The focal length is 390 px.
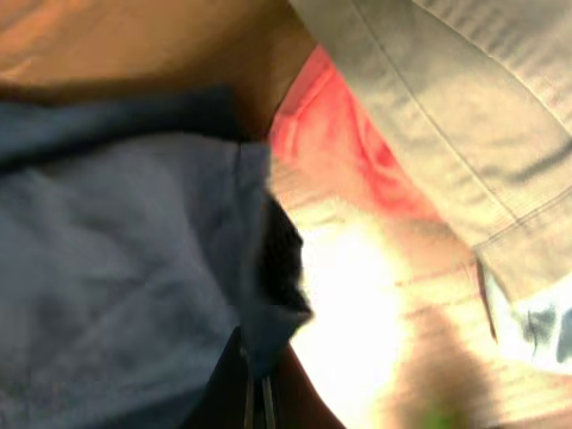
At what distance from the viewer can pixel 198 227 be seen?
0.237m

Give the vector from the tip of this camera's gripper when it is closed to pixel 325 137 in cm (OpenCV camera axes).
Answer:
(2.7, -7.3, 10.3)

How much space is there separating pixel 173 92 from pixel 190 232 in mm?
85

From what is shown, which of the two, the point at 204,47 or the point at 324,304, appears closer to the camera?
the point at 204,47

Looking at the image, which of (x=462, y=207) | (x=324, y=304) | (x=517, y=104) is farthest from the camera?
(x=324, y=304)

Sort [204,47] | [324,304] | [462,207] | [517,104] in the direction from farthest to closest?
[324,304] → [204,47] → [462,207] → [517,104]

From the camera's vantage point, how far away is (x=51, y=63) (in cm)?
22.6

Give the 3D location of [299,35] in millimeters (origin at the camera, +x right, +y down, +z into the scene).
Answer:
(7, -93, 201)

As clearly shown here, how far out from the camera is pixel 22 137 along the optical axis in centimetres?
24.2

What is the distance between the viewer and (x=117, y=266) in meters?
0.255

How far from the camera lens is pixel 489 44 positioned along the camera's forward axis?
0.501 ft

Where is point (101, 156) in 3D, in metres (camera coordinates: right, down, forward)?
(-0.117, -0.037, 0.236)

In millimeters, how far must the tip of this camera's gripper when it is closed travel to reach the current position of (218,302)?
161

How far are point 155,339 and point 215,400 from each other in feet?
0.727

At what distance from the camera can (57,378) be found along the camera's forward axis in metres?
0.272

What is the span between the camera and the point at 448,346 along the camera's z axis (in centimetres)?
24.1

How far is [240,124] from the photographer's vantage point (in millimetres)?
220

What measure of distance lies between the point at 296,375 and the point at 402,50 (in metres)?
0.140

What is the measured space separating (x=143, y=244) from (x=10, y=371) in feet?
0.515

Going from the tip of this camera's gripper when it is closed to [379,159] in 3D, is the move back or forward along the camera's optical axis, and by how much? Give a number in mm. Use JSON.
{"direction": "forward", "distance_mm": 105}

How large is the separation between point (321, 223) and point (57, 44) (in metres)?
0.192

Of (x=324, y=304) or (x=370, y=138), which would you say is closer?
(x=370, y=138)

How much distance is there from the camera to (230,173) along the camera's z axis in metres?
0.225

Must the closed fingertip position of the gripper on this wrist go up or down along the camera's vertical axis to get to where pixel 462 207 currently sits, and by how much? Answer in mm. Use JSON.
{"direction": "up", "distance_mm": 37}

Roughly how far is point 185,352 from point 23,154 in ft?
0.566

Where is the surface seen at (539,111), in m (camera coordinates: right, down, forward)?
(0.101, -0.041, 0.161)
